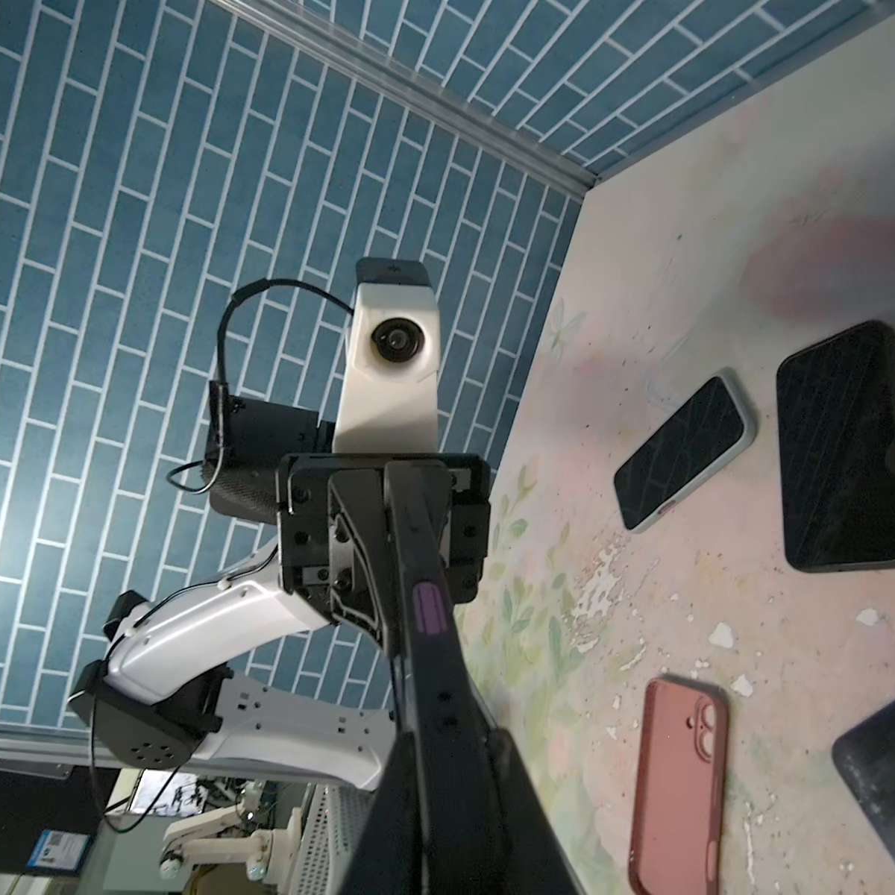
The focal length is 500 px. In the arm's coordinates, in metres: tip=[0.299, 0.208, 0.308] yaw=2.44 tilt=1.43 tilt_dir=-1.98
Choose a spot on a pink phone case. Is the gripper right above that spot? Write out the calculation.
Pink phone case: at (673, 865)
Going straight down, the gripper lands: right of the picture
Error right in the picture: about -0.240 m
Error up in the picture: about 0.035 m
Picture right, in the arm's axes = (cos(yaw), sin(yaw)) = (cos(2.44), sin(2.44)) = (-0.764, 0.645)
Picture up, in the arm's axes = (-sin(yaw), cos(yaw)) = (-0.645, -0.764)
Move = error right * picture right + error up * picture up = -0.240 * (-0.764, 0.645) + 0.035 * (-0.645, -0.764) = (0.161, -0.182) m
Goal = tip + move = (0.299, 0.208) + (0.161, -0.182) = (0.460, 0.026) m
Length of the move = sqrt(0.161^2 + (-0.182)^2) = 0.243 m
Lined up (within 0.02 m)? 0.243 >= 0.02, so no
